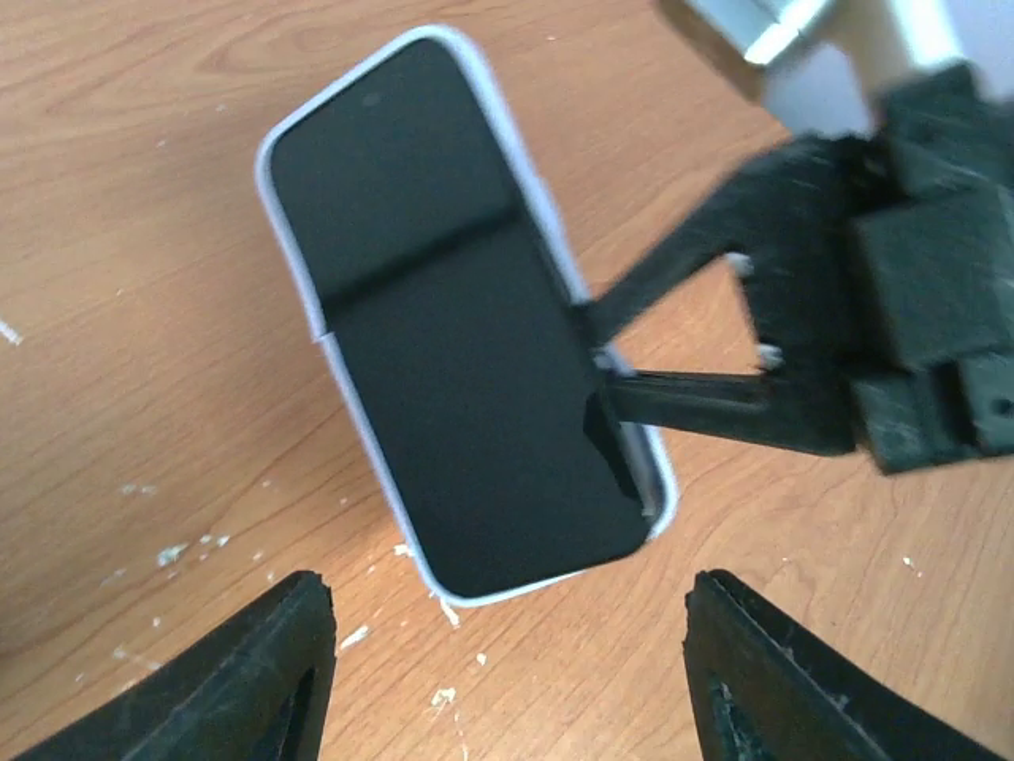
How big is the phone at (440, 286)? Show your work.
True size ≈ 14.9 cm
Opposite edges: (345, 76), (570, 573)
Size in the image = √((570 - 345)² + (573 - 76)²) = 546 px
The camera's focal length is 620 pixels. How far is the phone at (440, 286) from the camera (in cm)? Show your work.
Distance = focal length × true size / size in the image = 620 × 14.9 / 546 = 16.9 cm
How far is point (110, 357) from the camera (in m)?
0.23
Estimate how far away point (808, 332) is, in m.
0.13
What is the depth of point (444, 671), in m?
0.22
